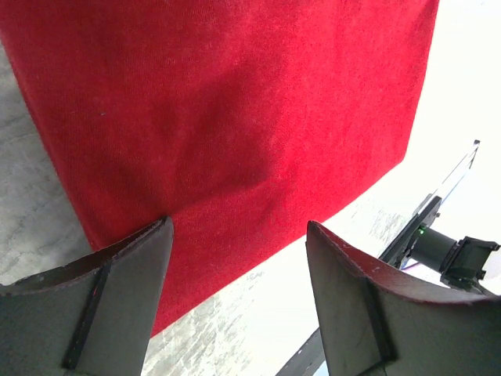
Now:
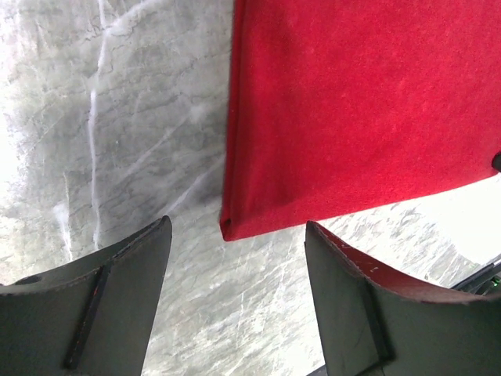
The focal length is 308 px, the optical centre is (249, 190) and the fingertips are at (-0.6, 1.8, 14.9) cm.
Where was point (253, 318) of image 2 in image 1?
[201, 369]
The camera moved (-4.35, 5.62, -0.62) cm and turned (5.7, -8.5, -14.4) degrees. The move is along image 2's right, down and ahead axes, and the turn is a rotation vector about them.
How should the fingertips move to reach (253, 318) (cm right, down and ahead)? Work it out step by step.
Same point in image 1: (201, 369)
Lens distortion: small
With the camera's turn undone = (201, 369) rotated by (-5.7, 8.5, 14.4) degrees = (197, 394)
Disparity in y = 394 - 318 = 76 px
Pixels from centre = 394 - 190 = 204 px
Depth = (focal length * move down - pixels from centre * move ahead) / disparity = (308 * 5.62 - 204 * (-0.62)) / 76 = (1730.96 - (-126.48)) / 76 = 1857.44 / 76 = 24.4 cm
Right of the camera = (x - centre x) * depth / focal length = (253 - 249) * 24.4 / 308 = 0.3 cm
Down from the camera = (y - centre y) * depth / focal length = (318 - 190) * 24.4 / 308 = 10.1 cm
From the fingertips = (right, down, depth) - fingertips = (0.3, 10.1, 24.4) - (-0.6, 1.8, 14.9) = (0.9, 8.3, 9.5) cm
Would the fingertips close on that exact spot? no
